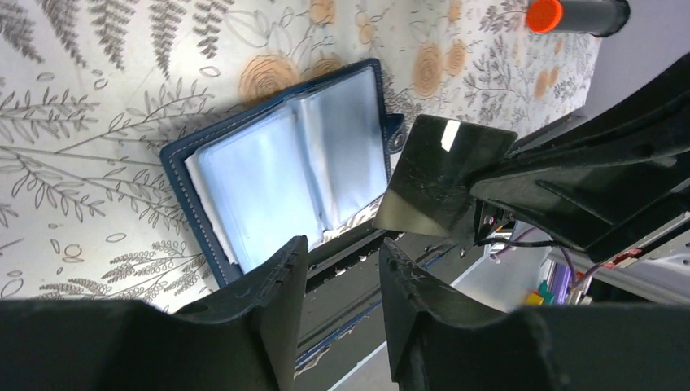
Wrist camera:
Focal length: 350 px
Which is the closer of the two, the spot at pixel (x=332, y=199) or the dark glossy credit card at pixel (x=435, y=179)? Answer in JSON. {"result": "dark glossy credit card at pixel (x=435, y=179)"}
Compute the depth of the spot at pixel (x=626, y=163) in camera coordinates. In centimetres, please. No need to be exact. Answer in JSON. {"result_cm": 16}
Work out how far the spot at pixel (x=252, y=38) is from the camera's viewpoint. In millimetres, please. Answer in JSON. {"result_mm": 177}
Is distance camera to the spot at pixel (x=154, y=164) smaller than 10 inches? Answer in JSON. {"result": true}
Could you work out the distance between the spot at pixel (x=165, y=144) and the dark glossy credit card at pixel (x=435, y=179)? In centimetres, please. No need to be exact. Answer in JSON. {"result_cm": 14}
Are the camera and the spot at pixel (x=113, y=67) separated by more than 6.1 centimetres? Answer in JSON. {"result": true}
